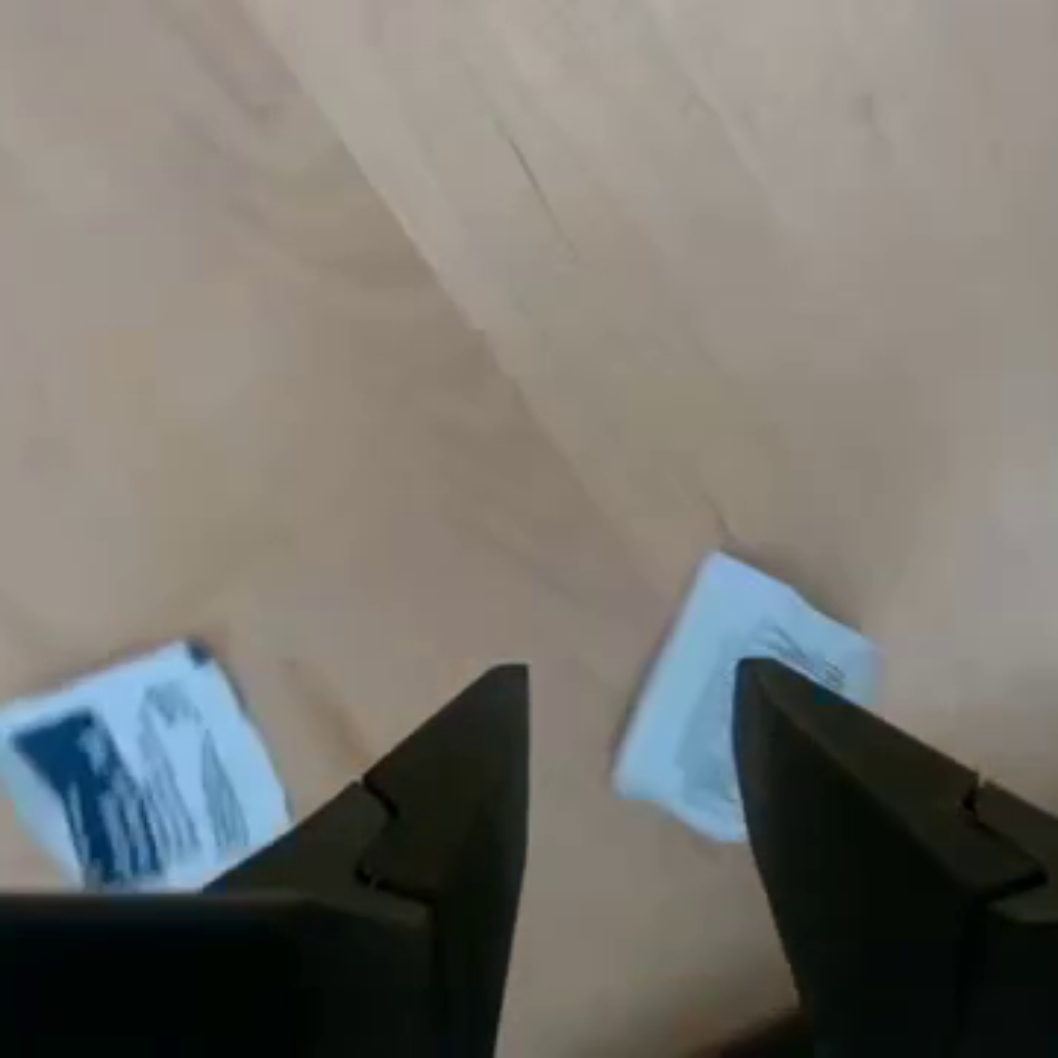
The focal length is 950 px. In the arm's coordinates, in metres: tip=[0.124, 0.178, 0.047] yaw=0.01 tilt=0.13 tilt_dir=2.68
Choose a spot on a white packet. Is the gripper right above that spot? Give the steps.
White packet: at (697, 689)
Where the gripper would land: (636, 549)
Gap right in the image ~ 0.012 m
Gap up in the image ~ -0.025 m
Image right, in the arm's axes = (cos(yaw), sin(yaw)) = (cos(0.01), sin(0.01)) = (1.000, 0.010)
Image up, in the arm's axes = (-sin(yaw), cos(yaw)) = (-0.010, 1.000)
Move = gap right * image right + gap up * image up = 0.012 * (1.000, 0.010) + (-0.025) * (-0.010, 1.000) = (0.012, -0.025) m
New position = tip + move = (0.124, 0.178) + (0.012, -0.025) = (0.136, 0.153) m
Distance to move = sqrt(0.012**2 + (-0.025)**2) = 0.028 m
Lined up (within 0.02 m)? 0.028 >= 0.02, so no
